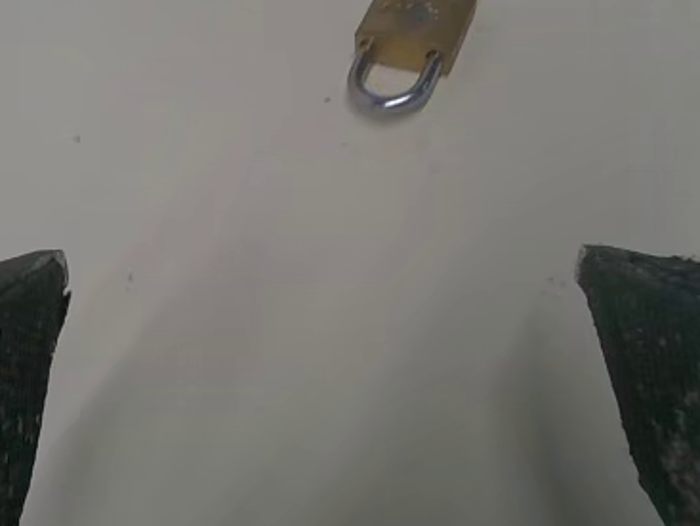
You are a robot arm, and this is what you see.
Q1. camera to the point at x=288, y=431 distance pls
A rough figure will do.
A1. Around 0.13 m

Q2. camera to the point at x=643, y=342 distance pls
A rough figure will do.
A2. Around 0.09 m

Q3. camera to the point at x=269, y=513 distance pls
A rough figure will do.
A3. Around 0.13 m

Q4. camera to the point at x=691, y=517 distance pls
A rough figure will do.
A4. Around 0.08 m

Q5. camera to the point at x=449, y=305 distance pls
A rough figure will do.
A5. Around 0.14 m

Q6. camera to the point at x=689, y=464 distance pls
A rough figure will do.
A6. Around 0.08 m

